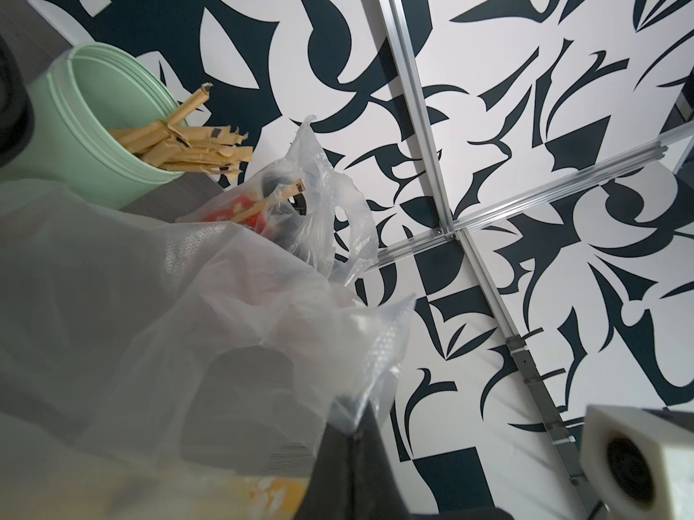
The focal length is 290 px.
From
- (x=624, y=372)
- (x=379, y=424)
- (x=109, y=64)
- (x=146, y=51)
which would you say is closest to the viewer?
(x=379, y=424)

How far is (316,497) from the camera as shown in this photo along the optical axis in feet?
0.20

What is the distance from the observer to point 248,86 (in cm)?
47.7

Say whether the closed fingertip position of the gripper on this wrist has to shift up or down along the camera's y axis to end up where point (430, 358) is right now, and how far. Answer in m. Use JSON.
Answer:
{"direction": "down", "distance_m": 0.175}

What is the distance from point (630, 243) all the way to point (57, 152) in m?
0.95

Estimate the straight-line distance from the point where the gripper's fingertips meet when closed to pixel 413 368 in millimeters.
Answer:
678

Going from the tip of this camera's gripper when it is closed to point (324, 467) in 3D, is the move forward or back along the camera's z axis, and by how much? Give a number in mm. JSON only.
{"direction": "back", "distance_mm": 29}

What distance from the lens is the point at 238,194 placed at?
14.70 inches

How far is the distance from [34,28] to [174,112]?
24.5 centimetres

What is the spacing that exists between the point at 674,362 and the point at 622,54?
541mm

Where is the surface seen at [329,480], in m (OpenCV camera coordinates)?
(-0.004, 0.045, 0.065)

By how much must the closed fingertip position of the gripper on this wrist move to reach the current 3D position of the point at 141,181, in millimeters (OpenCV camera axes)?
(-172, -109, 143)

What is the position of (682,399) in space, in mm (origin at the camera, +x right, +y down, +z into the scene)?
(587, 229, 518)

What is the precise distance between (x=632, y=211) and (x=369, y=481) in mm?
917

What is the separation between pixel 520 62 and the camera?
20.16 inches

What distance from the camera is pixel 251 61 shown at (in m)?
0.45

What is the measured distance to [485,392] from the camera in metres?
0.65

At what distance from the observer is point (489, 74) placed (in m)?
0.52

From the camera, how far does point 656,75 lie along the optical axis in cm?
57.2

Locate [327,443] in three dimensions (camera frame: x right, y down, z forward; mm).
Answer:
(-5, 43, 75)

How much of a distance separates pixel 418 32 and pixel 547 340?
0.62 metres

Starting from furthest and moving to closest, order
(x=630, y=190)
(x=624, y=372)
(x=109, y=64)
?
(x=630, y=190), (x=624, y=372), (x=109, y=64)

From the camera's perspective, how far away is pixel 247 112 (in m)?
0.51

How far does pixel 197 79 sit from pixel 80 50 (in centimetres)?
28.2

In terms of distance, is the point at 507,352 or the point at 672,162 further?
the point at 672,162

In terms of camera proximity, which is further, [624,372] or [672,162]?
[672,162]

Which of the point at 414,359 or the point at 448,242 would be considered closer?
the point at 414,359
